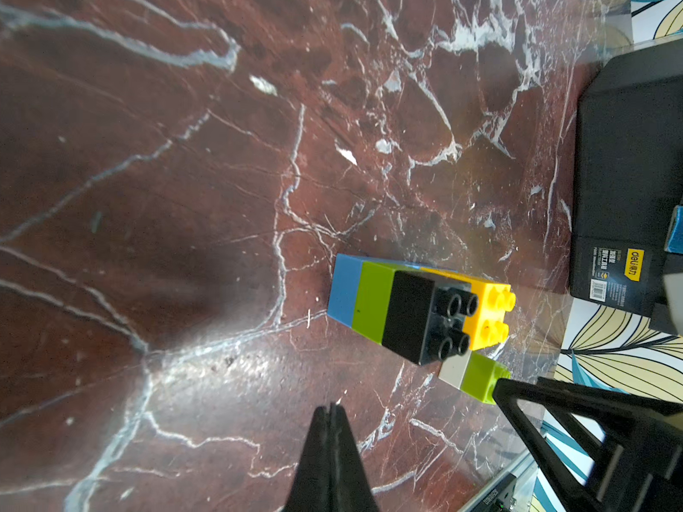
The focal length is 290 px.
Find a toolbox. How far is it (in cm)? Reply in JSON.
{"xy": [646, 146], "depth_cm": 33.6}
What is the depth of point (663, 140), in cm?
32.2
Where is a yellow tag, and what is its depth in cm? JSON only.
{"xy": [634, 263], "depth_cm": 41.0}
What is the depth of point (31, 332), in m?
0.08
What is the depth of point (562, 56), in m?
0.30
